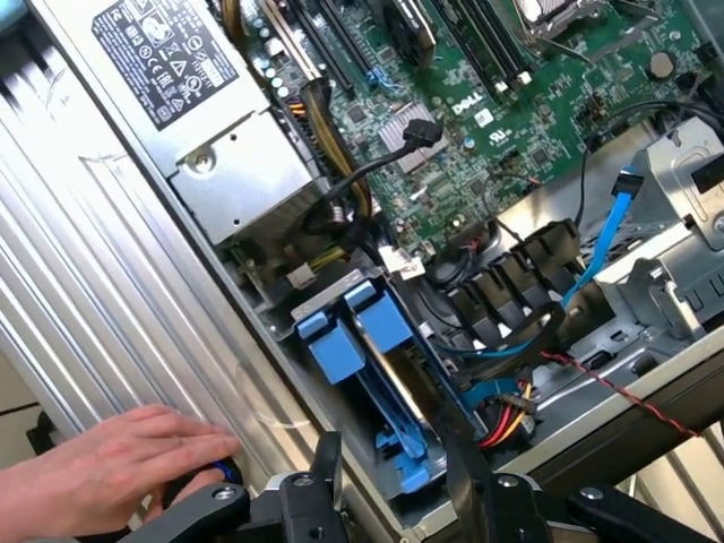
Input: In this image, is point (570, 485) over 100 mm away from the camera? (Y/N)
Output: Y
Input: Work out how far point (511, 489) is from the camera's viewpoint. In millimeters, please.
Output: Its depth is about 93 mm.
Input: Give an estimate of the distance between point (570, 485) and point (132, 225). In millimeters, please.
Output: The distance is about 392 mm.
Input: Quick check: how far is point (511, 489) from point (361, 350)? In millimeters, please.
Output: It comes to 169 mm.
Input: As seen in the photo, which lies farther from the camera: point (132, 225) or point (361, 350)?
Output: Point (132, 225) lies farther out.
